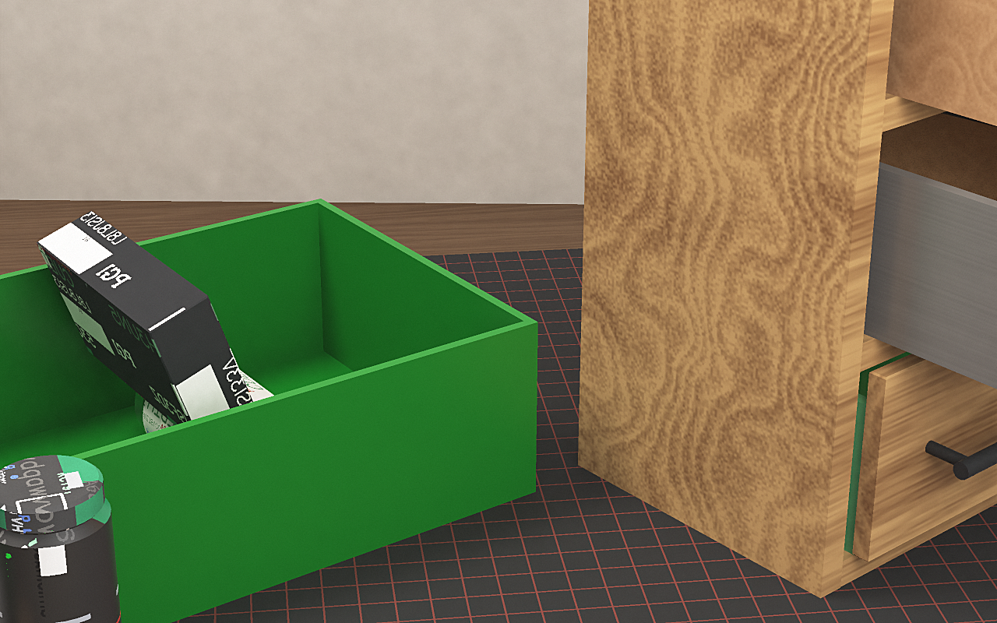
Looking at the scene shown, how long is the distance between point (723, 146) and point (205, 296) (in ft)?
1.02

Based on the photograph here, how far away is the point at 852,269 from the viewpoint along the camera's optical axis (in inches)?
40.50

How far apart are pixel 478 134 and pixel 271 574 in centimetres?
235.8

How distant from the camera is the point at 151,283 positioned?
1137 millimetres

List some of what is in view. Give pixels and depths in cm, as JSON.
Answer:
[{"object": "box", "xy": [144, 321], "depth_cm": 110.6}]

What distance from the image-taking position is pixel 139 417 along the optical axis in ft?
4.07

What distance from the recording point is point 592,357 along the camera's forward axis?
121.6cm

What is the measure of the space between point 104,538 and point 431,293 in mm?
359

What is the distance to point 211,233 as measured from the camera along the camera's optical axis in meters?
1.32

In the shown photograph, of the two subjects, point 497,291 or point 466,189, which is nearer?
point 497,291

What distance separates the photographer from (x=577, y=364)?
4.581ft

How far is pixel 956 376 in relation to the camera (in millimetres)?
1111

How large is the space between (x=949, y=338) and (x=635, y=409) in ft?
0.78

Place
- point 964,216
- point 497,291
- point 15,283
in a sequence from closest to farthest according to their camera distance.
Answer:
point 964,216
point 15,283
point 497,291

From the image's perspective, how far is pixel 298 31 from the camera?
335.2cm

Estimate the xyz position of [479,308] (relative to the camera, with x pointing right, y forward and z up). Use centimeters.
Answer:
(-1.2, 121.6, 0.2)

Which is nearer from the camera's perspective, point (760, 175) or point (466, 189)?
point (760, 175)

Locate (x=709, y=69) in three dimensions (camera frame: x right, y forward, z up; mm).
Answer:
(118, 1067, 135)
